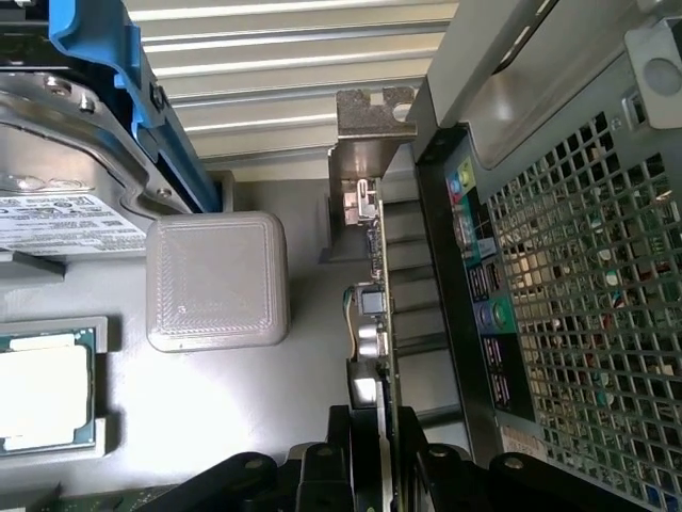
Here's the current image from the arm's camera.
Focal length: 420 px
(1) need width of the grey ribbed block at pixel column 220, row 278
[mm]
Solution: Maybe 29 millimetres.
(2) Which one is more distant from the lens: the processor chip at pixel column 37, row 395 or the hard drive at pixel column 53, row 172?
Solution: The processor chip is further away.
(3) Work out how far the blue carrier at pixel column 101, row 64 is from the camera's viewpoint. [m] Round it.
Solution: It's 0.09 metres away.
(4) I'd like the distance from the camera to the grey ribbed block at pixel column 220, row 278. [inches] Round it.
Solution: Its depth is about 3 inches.
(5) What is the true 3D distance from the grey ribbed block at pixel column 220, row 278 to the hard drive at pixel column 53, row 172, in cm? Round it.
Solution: I get 6 centimetres.
